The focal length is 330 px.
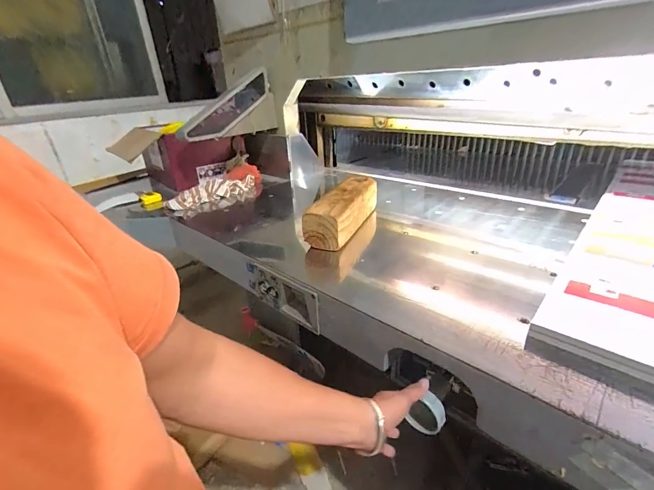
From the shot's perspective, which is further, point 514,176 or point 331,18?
point 514,176

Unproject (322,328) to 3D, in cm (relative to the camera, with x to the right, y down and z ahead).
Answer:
(-0.9, 15.3, 61.2)

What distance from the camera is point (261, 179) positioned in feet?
4.10

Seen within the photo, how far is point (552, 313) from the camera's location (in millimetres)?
465

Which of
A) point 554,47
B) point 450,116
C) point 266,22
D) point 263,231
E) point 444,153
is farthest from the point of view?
point 444,153

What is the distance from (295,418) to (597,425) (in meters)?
0.31

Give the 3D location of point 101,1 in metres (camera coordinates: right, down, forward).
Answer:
(-1.075, -1.164, 1.585)

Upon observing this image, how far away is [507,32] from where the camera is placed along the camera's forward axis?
0.71 metres

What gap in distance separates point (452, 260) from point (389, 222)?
0.903 ft

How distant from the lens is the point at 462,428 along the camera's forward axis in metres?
1.15

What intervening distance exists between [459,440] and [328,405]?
3.277ft

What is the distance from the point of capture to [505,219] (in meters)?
0.82

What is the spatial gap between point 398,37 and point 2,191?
2.825ft

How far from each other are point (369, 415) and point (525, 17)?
782 millimetres

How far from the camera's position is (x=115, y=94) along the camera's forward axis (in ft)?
5.61

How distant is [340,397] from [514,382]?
0.682 ft

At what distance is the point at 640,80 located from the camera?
0.65 meters

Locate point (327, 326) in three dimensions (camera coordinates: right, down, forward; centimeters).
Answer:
(0.1, 14.6, 59.8)

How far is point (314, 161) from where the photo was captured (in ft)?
4.22

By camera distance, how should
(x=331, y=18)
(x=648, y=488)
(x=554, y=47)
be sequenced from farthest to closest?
(x=331, y=18) → (x=554, y=47) → (x=648, y=488)

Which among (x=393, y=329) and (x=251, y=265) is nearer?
(x=393, y=329)

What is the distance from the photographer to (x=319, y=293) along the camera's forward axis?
0.58 meters

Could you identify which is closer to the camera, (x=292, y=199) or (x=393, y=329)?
(x=393, y=329)
